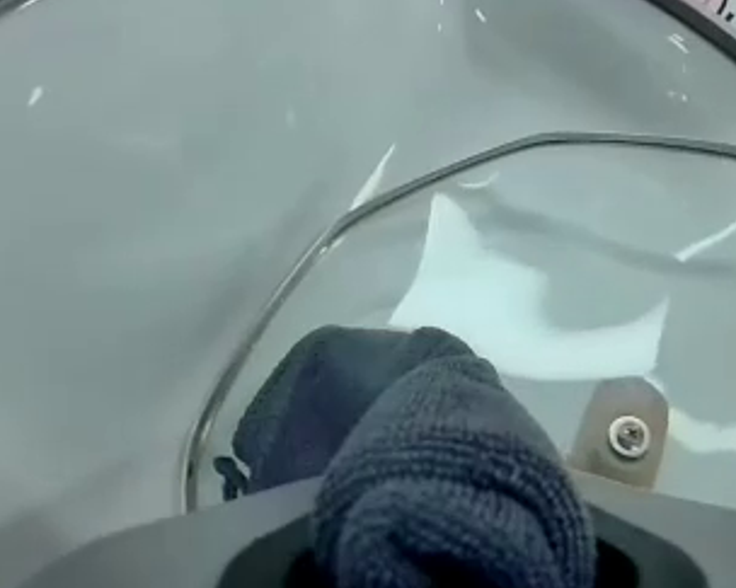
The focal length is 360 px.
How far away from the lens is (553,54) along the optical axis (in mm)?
183

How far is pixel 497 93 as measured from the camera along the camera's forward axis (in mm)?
194

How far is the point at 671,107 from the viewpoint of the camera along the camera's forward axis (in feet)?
0.538

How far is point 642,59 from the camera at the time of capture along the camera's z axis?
161 mm

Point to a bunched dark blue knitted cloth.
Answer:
[446, 490]
